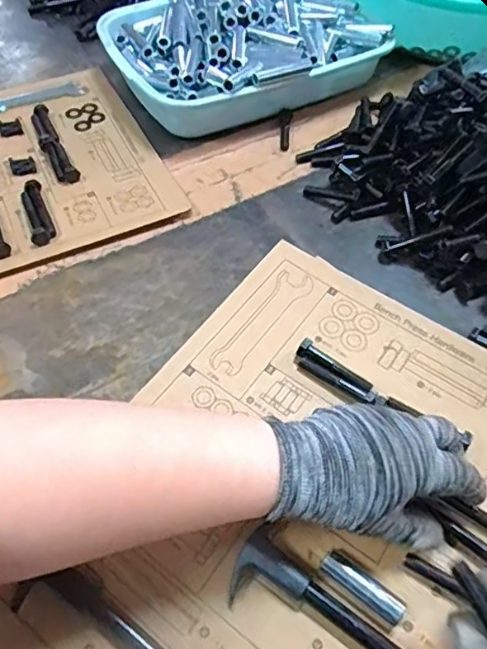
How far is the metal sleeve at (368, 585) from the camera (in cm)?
32.6
